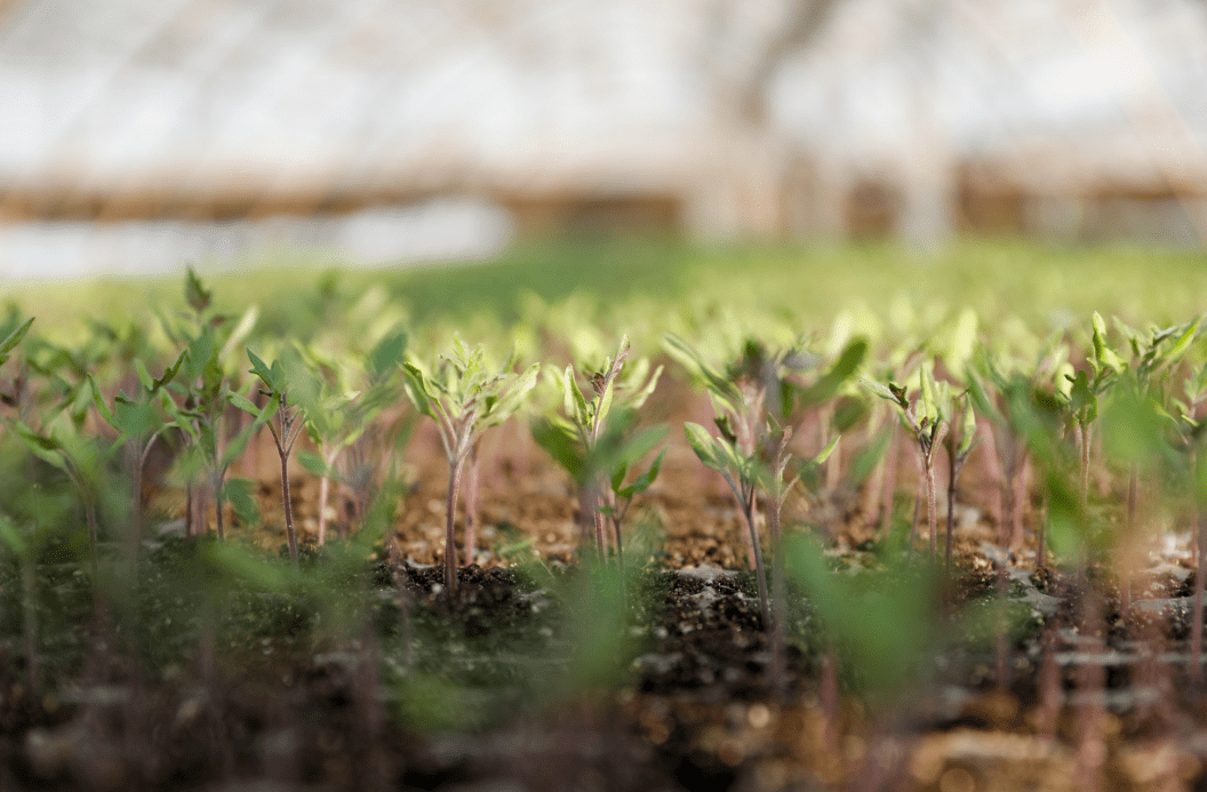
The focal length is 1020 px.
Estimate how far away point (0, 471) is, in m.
0.282
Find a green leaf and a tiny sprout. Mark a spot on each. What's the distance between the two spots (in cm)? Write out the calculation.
Green leaf: at (703, 369), depth ≈ 27.1 cm
Tiny sprout: at (465, 414), depth ≈ 28.5 cm
Difference in the image plane ≈ 6.6 cm
Depth difference = 28.5 - 27.1 = 1.4 cm
Straight-line distance = √(difference in the image plane² + depth difference²) = √(6.6² + 1.4²) = 6.7 cm
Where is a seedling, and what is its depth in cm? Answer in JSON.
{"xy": [207, 393], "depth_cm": 28.9}
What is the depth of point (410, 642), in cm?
25.8
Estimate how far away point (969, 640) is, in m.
0.254
